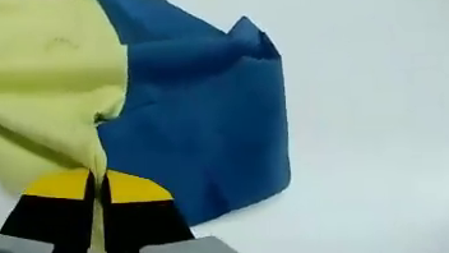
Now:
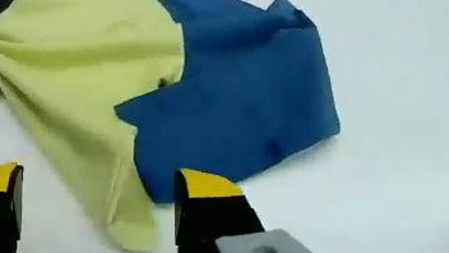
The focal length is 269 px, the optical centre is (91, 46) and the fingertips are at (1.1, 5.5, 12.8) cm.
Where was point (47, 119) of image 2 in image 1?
out of view
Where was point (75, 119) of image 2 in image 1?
[14, 151]
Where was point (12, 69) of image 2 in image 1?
out of view
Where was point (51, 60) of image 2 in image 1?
out of view
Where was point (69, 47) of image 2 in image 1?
[3, 72]
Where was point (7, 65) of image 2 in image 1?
out of view
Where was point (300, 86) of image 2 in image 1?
[254, 130]
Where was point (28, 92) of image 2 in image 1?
out of view
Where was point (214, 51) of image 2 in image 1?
[162, 82]
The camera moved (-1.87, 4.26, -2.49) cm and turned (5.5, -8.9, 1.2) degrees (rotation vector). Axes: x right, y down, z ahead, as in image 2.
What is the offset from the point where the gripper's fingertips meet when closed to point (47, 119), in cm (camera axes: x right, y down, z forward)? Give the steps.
Match in image 1: out of view, so can't triangulate
Estimated depth ≈ 20.8 cm
Right of the camera ≈ -3.5 cm
Down from the camera ≈ 5.8 cm
Offset = (right, down, depth) − fingertips = (-3.5, 5.8, 20.8) − (1.1, 5.5, 12.8) = (-4.6, 0.3, 8.0) cm
If I closed now, would that point be between the fingertips? no
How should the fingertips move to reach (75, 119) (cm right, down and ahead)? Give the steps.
Match in image 1: (14, 151)
Lens distortion: too large to triangulate
Estimated depth ≈ 19.6 cm
Right of the camera = (x − centre x) × depth / focal length = (75 − 91) × 19.6 / 269 = -1.2 cm
Down from the camera = (y − centre y) × depth / focal length = (119 − 46) × 19.6 / 269 = 5.3 cm
Offset = (right, down, depth) − fingertips = (-1.2, 5.3, 19.6) − (1.1, 5.5, 12.8) = (-2.3, -0.2, 6.8) cm
If I closed now, would that point be between the fingertips? no
